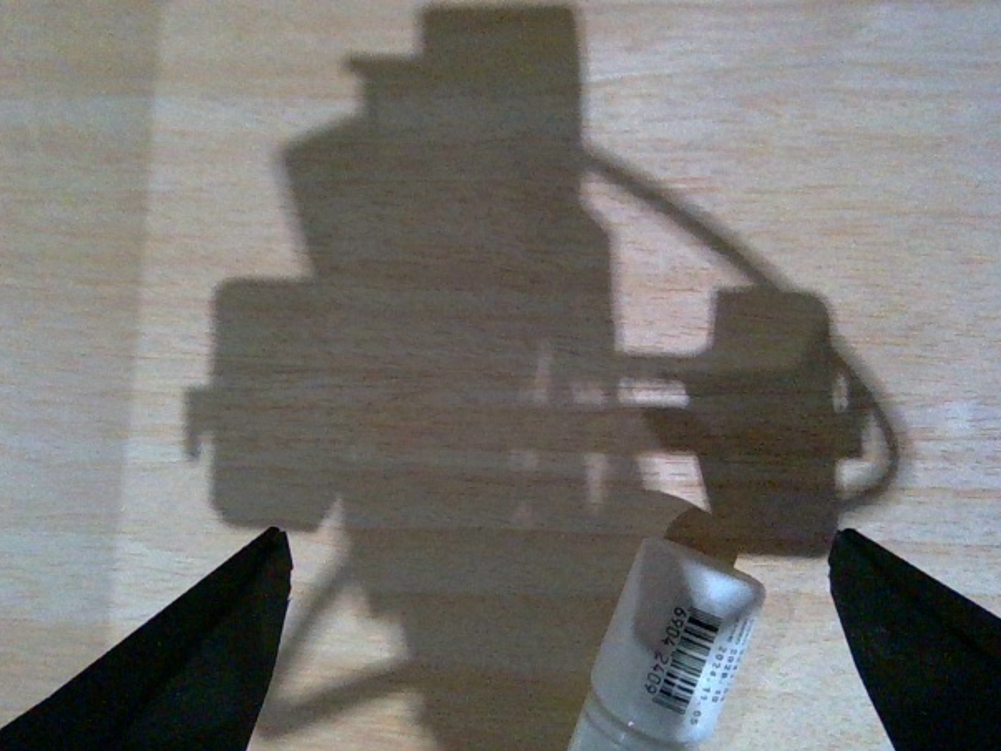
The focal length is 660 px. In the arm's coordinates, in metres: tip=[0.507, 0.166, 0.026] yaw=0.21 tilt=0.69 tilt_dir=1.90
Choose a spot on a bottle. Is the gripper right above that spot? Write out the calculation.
Bottle: pixel (668, 667)
Going straight down, the gripper lands at: (557, 539)
Gap right in the image ≈ 0.020 m
Gap up in the image ≈ -0.022 m
Image right, in the arm's axes = (cos(yaw), sin(yaw)) = (cos(0.21), sin(0.21)) = (0.978, 0.208)
Image up, in the arm's axes = (-sin(yaw), cos(yaw)) = (-0.208, 0.978)
Move = gap right × image right + gap up × image up = 0.020 × (0.978, 0.208) + (-0.022) × (-0.208, 0.978) = (0.024, -0.017) m
Goal = tip + move = (0.507, 0.166) + (0.024, -0.017) = (0.531, 0.149) m
Length of the move = √(0.024² + (-0.017)²) = 0.029 m
Lined up (within 0.02 m)? 0.029 ≥ 0.02, so no
